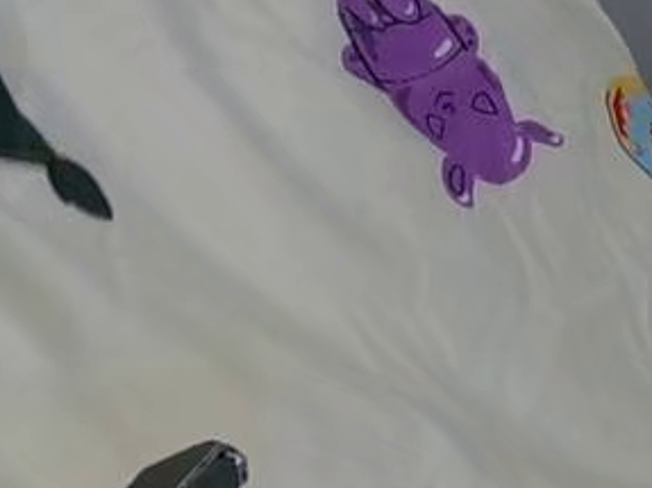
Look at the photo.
Q1. How far back from the lens is pixel <371, 430> in cm?
A1. 24.2 centimeters.

Q2. what depth is pixel <350, 232> at
Answer in cm.
A2. 29.2 centimeters.

Q3. Which sits closer to the camera, pixel <48, 128> or pixel <498, 232>, in this frame?
A3. Pixel <48, 128>.

